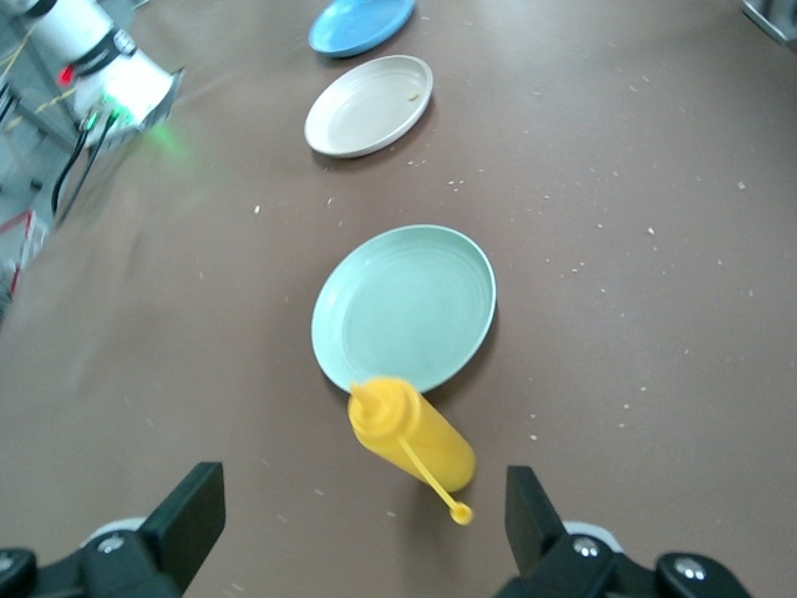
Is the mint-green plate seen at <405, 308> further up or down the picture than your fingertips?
In the picture, the mint-green plate seen at <405, 308> appears further up.

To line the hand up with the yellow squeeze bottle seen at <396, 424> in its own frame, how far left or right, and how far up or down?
To line the gripper up with the yellow squeeze bottle seen at <396, 424> in its own frame, it should move 9 mm right and 28 mm down.

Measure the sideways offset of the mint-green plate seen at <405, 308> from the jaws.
Estimate: 18 mm right.

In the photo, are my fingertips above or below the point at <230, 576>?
The fingertips appear above the point at <230, 576> in the photo.

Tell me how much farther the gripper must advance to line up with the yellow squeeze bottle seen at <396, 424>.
121 mm more.

